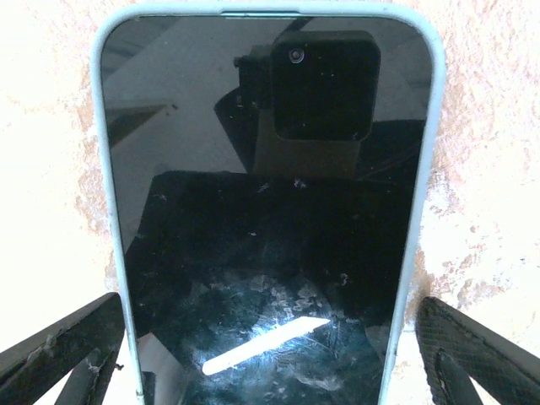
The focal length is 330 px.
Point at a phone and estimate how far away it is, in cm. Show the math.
Location: (267, 135)
Opposite edges: (110, 204), (421, 204)
Size in pixels = 421 - 110 = 311 px
Actual size ≈ 7.7 cm
Depth = focal length · actual size / size in pixels = 330 · 7.7 / 311 = 8.2 cm
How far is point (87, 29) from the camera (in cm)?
7.9
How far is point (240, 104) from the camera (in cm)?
7.4
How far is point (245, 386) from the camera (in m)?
0.098
